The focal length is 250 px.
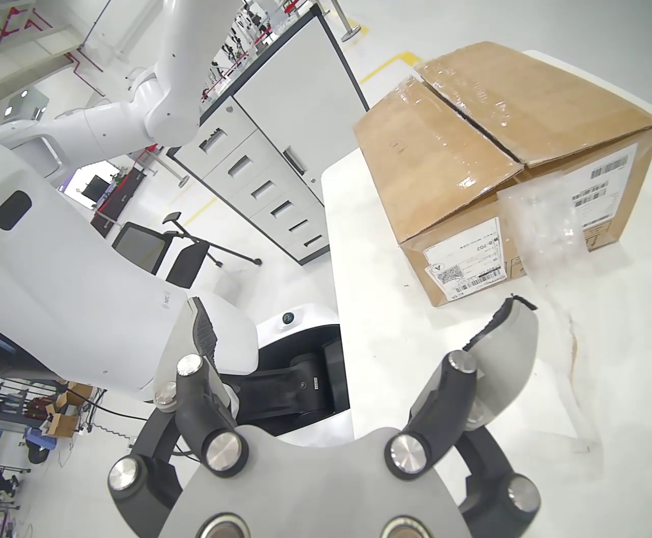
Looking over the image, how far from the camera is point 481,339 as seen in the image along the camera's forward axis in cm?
7.8

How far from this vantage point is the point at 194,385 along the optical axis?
0.08 metres

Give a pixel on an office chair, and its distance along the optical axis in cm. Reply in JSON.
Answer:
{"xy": [189, 264], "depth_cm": 135.2}

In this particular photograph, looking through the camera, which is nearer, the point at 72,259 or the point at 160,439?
the point at 160,439

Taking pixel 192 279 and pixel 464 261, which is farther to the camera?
pixel 192 279

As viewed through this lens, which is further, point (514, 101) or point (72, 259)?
point (72, 259)

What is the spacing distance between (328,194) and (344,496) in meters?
0.67

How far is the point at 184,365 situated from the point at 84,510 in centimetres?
282.1

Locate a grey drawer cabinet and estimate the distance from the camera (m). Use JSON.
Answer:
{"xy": [270, 167], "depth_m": 0.975}

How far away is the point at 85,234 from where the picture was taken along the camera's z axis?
1.158 feet

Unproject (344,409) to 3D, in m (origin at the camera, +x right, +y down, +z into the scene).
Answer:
(0.061, 0.373, 0.708)

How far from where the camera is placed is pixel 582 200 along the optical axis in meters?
0.22

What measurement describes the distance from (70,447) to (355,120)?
138.59 inches

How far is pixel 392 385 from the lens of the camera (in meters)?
0.35

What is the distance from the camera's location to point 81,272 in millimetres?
328

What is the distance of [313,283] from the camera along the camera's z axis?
54.44 inches

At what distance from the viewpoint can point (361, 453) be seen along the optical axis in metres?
0.06

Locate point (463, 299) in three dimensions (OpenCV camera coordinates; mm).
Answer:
(199, 32, 348)

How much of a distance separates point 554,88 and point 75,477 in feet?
11.10
